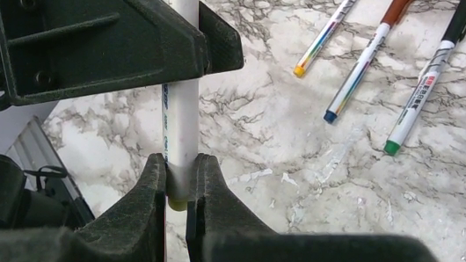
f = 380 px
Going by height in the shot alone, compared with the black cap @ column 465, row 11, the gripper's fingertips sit lower.
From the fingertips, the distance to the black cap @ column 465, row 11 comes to 27.7 centimeters.
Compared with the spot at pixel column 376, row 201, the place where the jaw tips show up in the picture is higher.
